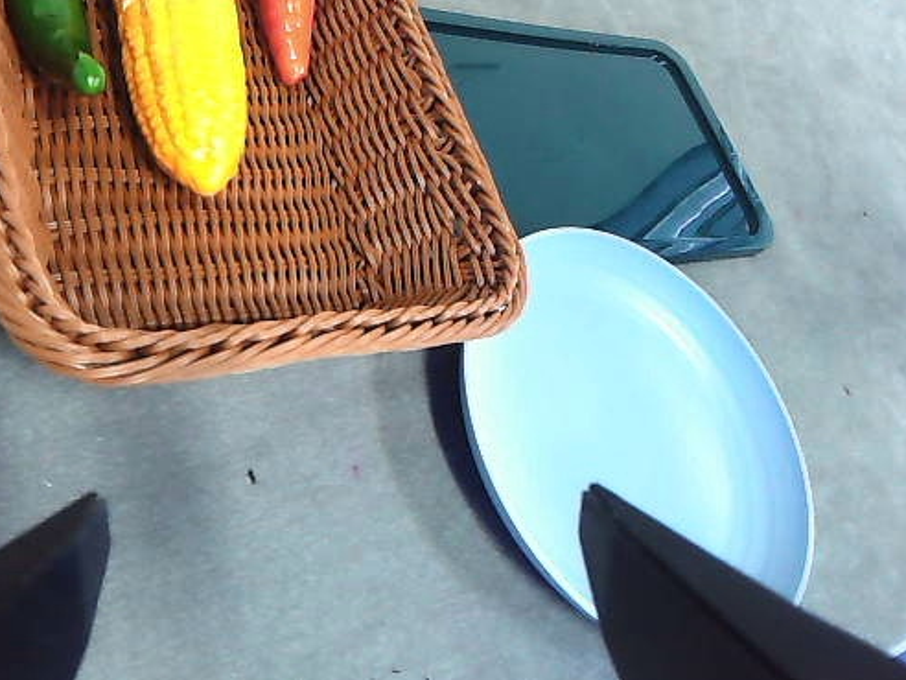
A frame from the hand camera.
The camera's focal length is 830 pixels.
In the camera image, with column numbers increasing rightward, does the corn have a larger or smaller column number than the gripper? smaller
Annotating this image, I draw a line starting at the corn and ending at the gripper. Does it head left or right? right
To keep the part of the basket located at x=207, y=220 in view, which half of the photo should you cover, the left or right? right
